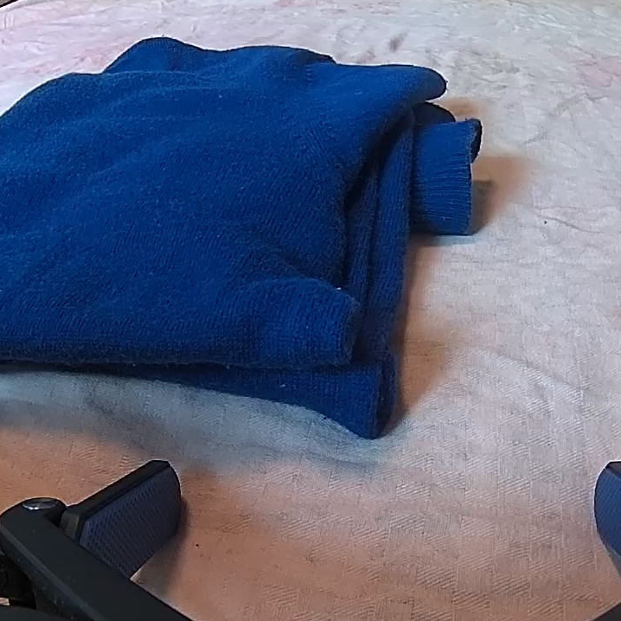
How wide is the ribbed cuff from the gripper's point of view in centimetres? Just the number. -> 2.1
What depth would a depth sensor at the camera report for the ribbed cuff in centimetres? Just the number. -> 22.7
